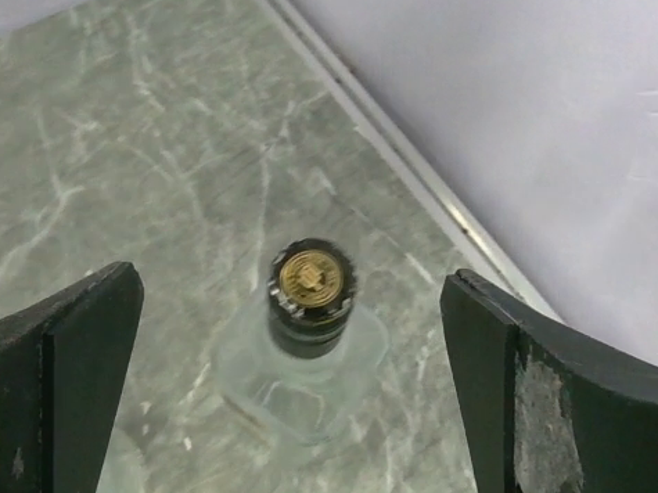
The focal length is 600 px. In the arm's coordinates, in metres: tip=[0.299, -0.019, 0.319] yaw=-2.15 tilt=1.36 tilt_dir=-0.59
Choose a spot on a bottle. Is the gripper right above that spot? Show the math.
Bottle: at (301, 348)
Going straight down, the gripper lands at: (289, 331)
Offset right in the image ≈ 0.004 m
Offset up in the image ≈ 0.001 m
Image right, in the arm's axes = (cos(yaw), sin(yaw)) = (cos(-2.15), sin(-2.15)) = (-0.547, -0.837)
Image up, in the arm's axes = (-sin(yaw), cos(yaw)) = (0.837, -0.547)
Move = offset right * image right + offset up * image up = 0.004 * (-0.547, -0.837) + 0.001 * (0.837, -0.547) = (-0.001, -0.004) m
Goal = tip + move = (0.299, -0.019) + (-0.001, -0.004) = (0.298, -0.023) m
Length of the move = sqrt((-0.001)^2 + (-0.004)^2) = 0.004 m
Lined up (within 0.02 m)? 0.004 < 0.02, so yes
